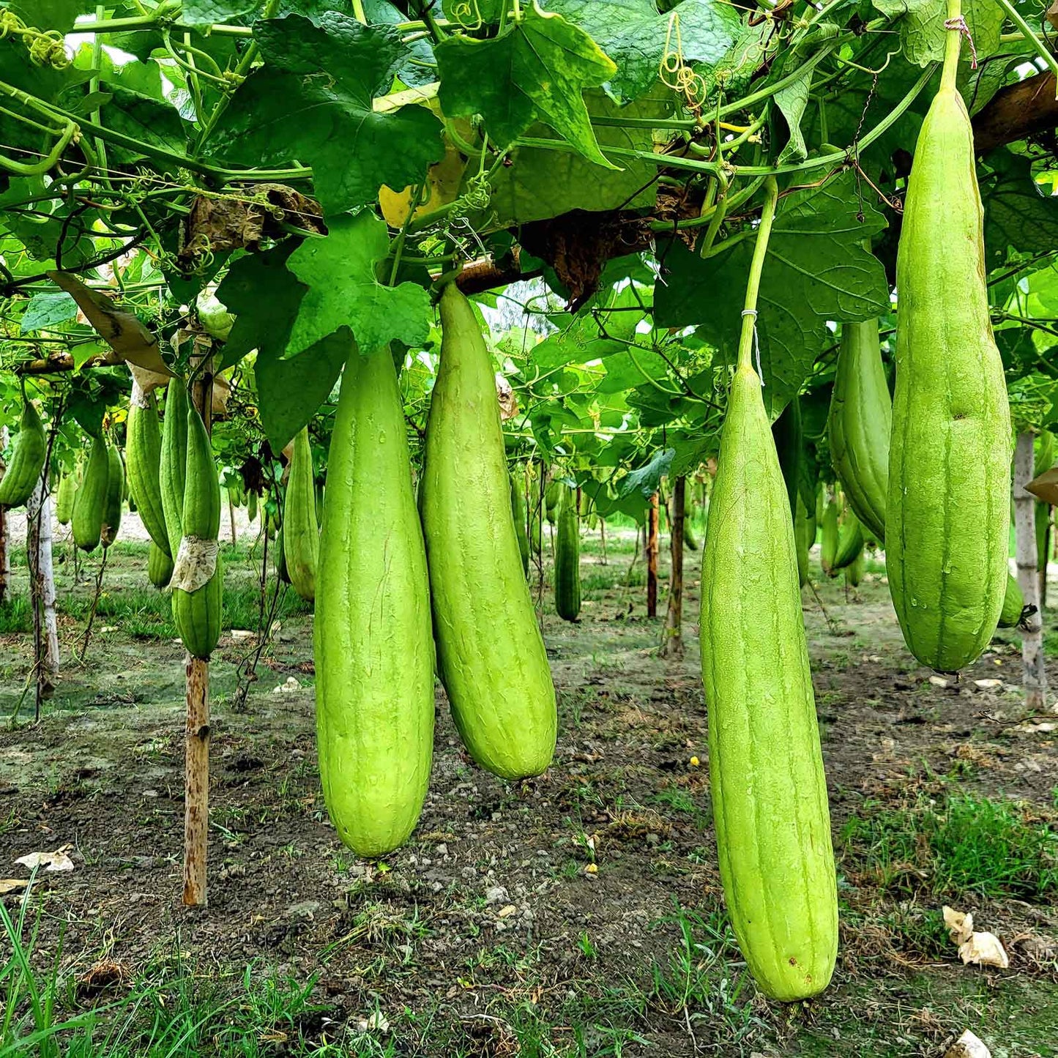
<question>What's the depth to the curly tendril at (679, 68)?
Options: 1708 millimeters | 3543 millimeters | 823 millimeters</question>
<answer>823 millimeters</answer>
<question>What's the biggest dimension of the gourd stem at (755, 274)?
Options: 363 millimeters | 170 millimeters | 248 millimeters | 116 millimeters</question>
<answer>116 millimeters</answer>
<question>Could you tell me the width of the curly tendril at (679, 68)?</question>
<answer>19 millimeters.</answer>
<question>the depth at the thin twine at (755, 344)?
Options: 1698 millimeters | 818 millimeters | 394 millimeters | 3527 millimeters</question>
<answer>818 millimeters</answer>
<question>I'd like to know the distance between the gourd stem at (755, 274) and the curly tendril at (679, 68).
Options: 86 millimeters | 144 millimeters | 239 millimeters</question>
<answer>144 millimeters</answer>
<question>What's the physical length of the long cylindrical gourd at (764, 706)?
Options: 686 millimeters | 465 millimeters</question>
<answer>465 millimeters</answer>
